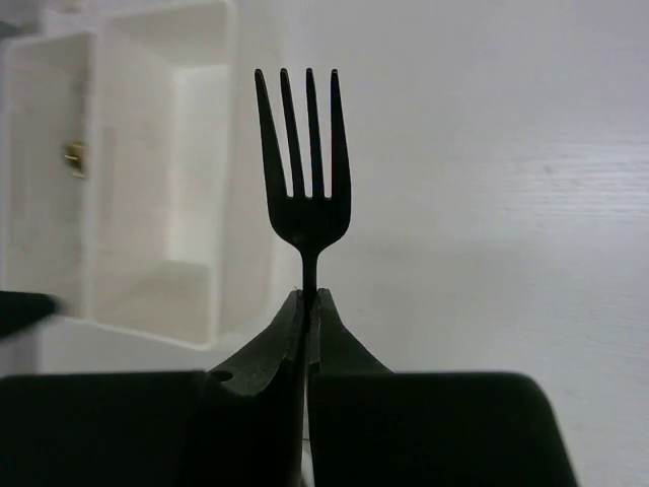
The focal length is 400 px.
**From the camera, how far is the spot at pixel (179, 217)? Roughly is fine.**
Its depth is about 0.42 meters.

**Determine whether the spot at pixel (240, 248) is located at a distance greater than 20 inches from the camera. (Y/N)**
N.

